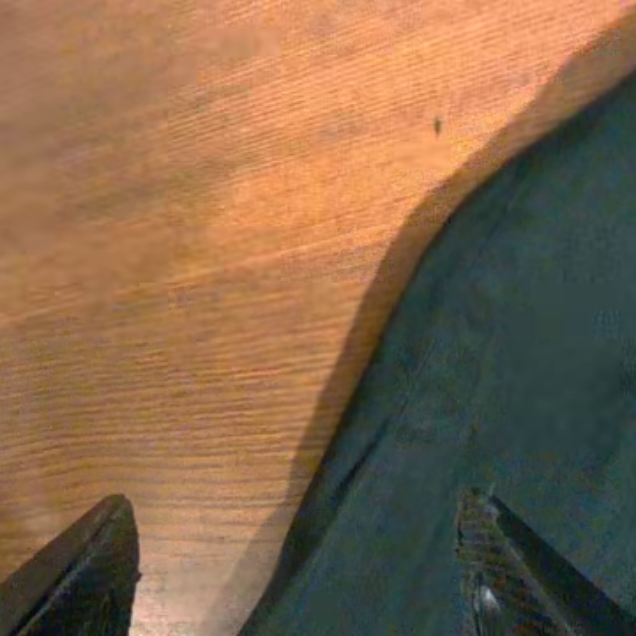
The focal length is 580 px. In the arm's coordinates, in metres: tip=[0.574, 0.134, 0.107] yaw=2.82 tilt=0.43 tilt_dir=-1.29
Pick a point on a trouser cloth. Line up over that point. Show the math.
Trouser cloth: at (635, 318)
Going straight down, the gripper lands at: (355, 391)
Gap right in the image ≈ 0.088 m
Gap up in the image ≈ 0.028 m
Image right, in the arm's axes = (cos(yaw), sin(yaw)) = (cos(2.82), sin(2.82)) = (-0.949, 0.316)
Image up, in the arm's axes = (-sin(yaw), cos(yaw)) = (-0.316, -0.949)
Move = gap right × image right + gap up × image up = 0.088 × (-0.949, 0.316) + 0.028 × (-0.316, -0.949) = (-0.092, 0.001) m
Goal = tip + move = (0.574, 0.134) + (-0.092, 0.001) = (0.482, 0.135) m
Distance to move = √((-0.092)² + 0.001²) = 0.092 m
Lined up already (within 0.02 m)? 0.092 ≥ 0.02, so no
